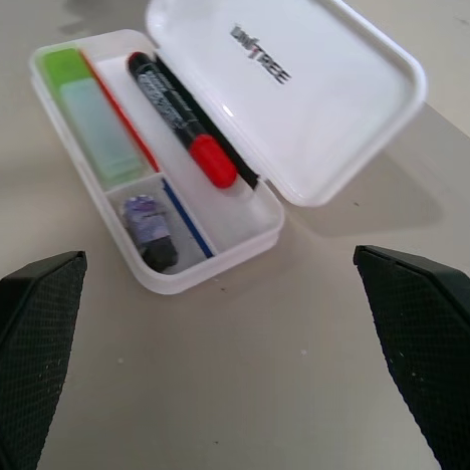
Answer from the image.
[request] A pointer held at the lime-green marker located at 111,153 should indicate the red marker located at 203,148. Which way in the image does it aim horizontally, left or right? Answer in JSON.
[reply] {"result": "right"}
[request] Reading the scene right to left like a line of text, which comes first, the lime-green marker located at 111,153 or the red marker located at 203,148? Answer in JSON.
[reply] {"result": "the red marker"}
